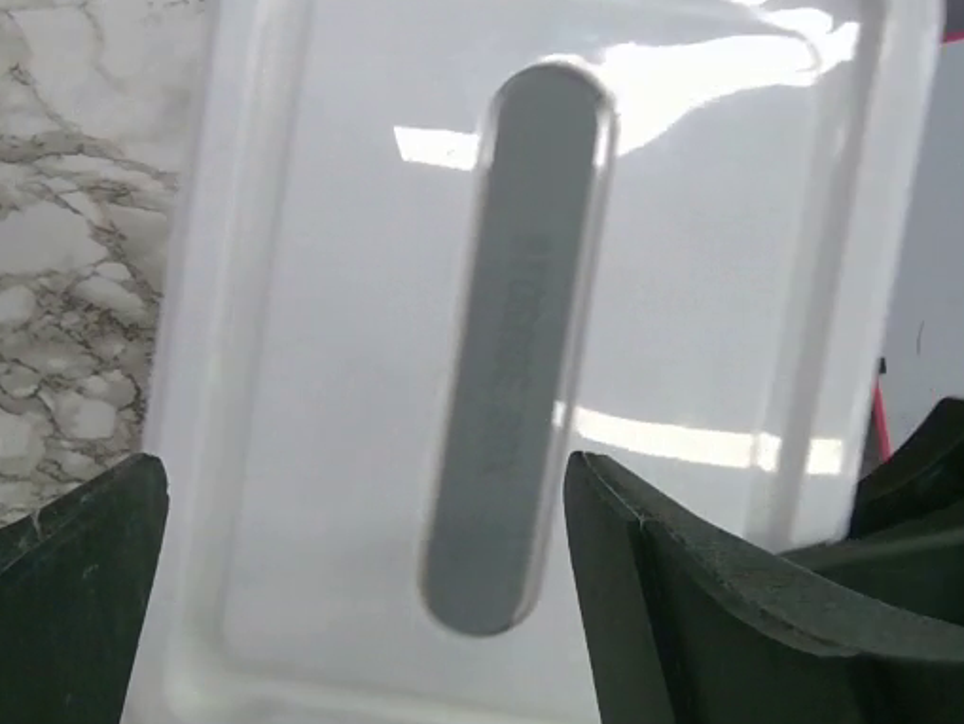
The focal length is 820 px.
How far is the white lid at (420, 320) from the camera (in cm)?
24.1
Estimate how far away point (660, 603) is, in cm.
9.9
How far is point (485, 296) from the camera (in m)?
0.242
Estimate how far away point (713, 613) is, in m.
0.082
